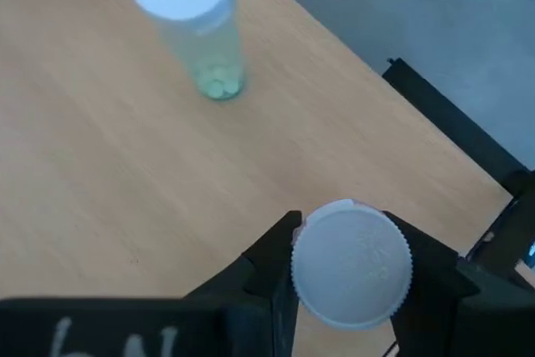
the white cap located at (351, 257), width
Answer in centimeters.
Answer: 2.6 cm
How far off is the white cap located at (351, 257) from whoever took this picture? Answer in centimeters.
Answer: The camera is 7.3 cm from the white cap located at (351, 257).
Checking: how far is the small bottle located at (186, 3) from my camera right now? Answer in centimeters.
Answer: Maybe 8.5 cm.
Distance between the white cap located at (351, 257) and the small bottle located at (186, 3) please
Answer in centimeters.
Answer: roughly 7.4 cm
